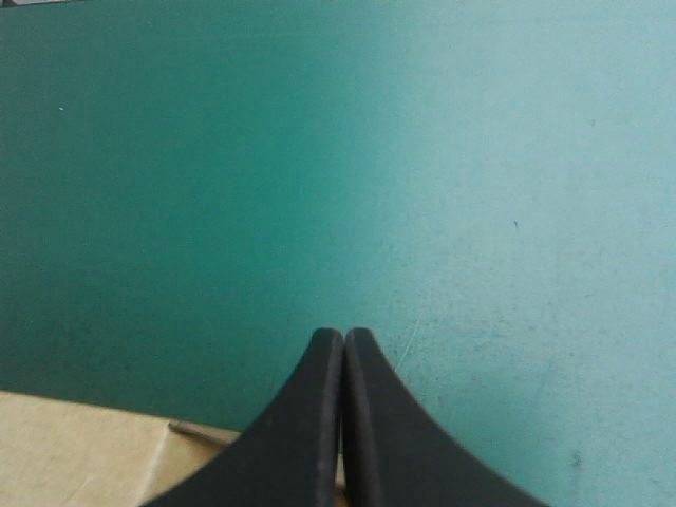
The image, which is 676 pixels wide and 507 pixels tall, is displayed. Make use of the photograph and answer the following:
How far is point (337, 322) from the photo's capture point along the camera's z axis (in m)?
0.361

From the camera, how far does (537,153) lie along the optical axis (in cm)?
35.5

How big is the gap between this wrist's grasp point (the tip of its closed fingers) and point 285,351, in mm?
252

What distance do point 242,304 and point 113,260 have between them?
12.2cm

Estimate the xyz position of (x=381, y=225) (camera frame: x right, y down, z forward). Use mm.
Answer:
(32, -2, 373)

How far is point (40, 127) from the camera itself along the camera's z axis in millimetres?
493

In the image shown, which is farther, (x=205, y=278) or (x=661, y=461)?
(x=205, y=278)

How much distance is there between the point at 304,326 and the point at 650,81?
28.4cm

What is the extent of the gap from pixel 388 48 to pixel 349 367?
359 mm

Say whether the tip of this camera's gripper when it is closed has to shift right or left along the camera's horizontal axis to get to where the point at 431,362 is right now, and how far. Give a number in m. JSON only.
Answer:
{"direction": "right", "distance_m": 0.060}

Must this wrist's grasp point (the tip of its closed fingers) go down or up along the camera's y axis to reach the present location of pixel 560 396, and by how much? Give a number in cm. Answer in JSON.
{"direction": "down", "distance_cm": 6.7}

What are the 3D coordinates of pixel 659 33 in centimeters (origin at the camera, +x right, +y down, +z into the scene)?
(21.8, -13.2, 35.6)

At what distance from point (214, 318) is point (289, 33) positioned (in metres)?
0.244

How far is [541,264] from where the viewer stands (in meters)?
0.334

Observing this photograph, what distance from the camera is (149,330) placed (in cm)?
39.7

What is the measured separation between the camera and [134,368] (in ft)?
1.284

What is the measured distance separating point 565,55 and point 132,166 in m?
0.351

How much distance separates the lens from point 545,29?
38.0 cm

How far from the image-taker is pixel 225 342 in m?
0.379

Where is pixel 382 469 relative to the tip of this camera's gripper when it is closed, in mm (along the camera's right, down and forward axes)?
(5, -1, -55)

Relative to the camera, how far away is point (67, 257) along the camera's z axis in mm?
439

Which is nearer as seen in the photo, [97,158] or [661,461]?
[661,461]

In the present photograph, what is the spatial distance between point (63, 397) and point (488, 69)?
0.402 meters

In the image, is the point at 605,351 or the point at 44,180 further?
the point at 44,180

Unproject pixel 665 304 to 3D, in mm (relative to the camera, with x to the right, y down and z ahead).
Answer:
(192, 44, 308)
